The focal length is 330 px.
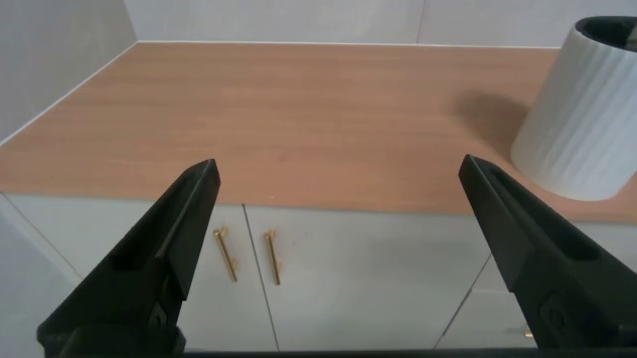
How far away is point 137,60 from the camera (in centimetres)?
74.1

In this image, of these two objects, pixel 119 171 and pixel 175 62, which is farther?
pixel 175 62

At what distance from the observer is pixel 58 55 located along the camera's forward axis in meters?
0.613

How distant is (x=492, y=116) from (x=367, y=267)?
1.069 ft

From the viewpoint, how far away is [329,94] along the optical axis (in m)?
0.609

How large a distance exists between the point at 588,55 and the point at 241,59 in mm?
617

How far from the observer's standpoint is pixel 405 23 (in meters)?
0.770

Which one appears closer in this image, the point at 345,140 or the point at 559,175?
the point at 559,175

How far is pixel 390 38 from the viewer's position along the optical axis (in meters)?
0.795

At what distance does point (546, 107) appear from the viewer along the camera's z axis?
381 millimetres

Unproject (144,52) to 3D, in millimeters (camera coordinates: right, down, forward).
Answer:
(-415, -301, 776)

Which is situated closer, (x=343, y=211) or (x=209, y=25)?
(x=343, y=211)

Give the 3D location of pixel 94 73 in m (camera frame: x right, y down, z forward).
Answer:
(-0.482, -0.226, 0.697)

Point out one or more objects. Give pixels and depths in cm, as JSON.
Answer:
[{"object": "holder", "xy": [586, 109], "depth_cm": 34.7}]

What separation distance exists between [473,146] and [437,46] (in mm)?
408

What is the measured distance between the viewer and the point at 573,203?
0.402 meters

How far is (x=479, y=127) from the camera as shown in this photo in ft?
1.708

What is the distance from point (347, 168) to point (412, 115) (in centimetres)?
17.8
